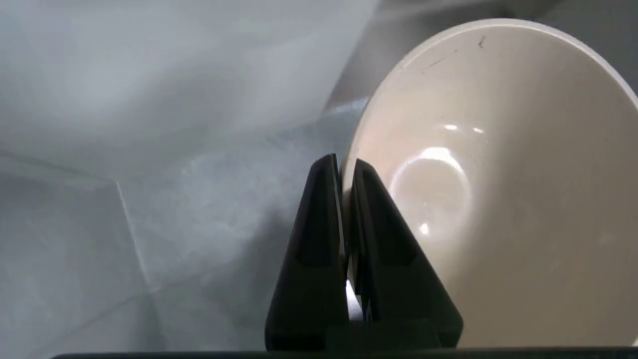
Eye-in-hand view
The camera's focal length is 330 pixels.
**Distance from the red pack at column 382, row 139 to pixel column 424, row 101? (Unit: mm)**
I don't see a red pack.

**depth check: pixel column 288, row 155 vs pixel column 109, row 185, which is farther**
Probably pixel column 288, row 155.

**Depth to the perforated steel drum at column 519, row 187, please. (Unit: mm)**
I don't see any perforated steel drum in this image.

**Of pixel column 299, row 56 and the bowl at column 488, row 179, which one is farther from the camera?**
My answer is pixel column 299, row 56.

